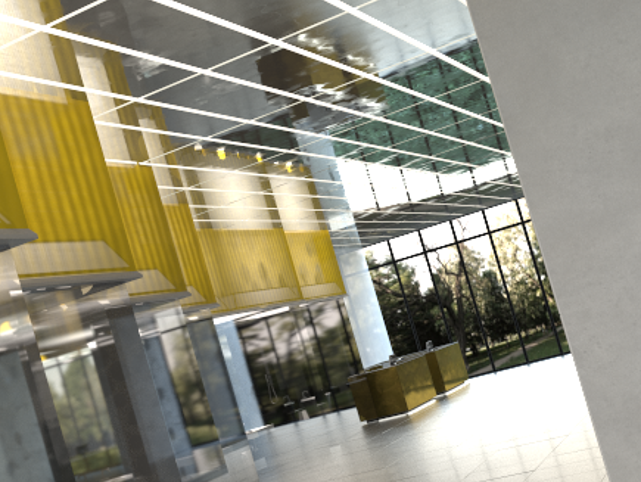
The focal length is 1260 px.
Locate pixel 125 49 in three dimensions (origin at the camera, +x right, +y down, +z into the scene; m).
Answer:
(-1.92, -1.91, 12.62)

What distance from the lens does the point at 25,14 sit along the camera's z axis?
10.4 meters

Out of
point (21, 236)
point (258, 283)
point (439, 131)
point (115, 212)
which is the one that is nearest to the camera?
point (21, 236)

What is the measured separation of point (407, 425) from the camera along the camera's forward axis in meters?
34.3

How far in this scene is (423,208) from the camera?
40.9 meters

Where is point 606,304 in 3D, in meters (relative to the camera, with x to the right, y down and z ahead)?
(1.86, 0.45, 9.05)

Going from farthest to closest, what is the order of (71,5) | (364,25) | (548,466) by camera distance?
(548,466) → (364,25) → (71,5)

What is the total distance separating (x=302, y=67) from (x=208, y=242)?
528 inches

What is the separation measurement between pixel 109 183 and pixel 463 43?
5.79 meters

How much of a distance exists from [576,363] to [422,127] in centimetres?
1495

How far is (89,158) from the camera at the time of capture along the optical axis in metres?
13.6

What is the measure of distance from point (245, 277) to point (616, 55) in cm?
2169

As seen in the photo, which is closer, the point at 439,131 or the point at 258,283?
the point at 439,131

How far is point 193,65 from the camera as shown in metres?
14.0

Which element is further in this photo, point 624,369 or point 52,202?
point 52,202

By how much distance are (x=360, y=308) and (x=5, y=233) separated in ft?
130

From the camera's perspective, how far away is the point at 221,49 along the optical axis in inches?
539

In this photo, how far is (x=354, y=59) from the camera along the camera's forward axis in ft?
53.5

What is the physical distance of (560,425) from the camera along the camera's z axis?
973 inches

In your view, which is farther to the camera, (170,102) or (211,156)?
(211,156)

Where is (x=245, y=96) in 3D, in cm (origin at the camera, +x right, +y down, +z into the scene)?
(-97, -182, 1637)

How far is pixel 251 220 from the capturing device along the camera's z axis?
30248 mm

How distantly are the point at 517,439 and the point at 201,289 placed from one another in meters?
6.38
